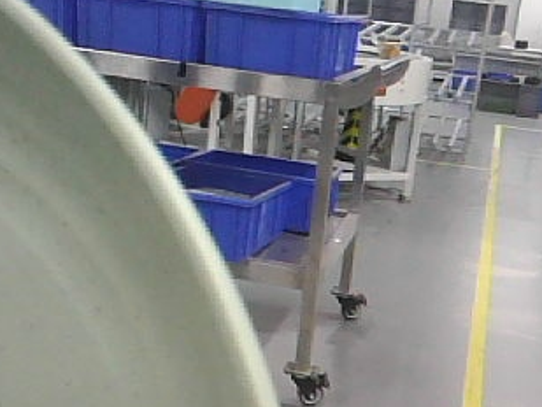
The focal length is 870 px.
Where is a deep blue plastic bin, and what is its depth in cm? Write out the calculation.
Location: (314, 44)
Opposite edges: (278, 72), (284, 11)
Apparent span = √((284 − 278)² + (72 − 11)²) = 61 px
Actual span ≈ 15.1 cm
Depth = focal length × actual span / apparent span = 870 × 15.1 / 61 = 215.4 cm
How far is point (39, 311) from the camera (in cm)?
14.4
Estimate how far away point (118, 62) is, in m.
2.281
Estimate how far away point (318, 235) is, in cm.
226.4
